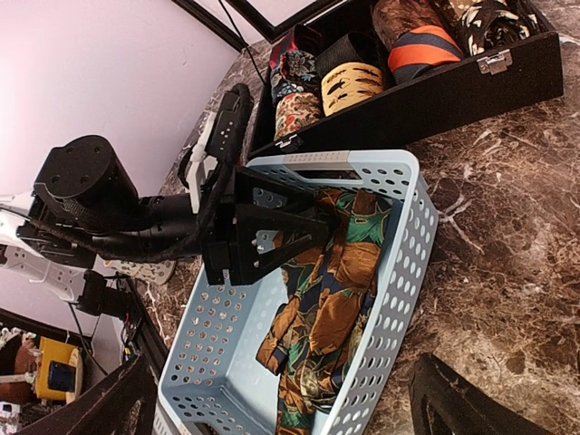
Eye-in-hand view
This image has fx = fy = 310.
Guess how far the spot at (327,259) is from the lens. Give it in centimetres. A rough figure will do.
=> 30
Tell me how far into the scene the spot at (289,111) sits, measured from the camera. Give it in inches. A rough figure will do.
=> 14
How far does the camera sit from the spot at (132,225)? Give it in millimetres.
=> 232
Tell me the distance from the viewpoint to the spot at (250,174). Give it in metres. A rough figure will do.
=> 0.28
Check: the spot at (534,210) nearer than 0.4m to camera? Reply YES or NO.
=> YES
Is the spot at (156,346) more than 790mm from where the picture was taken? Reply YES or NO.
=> NO
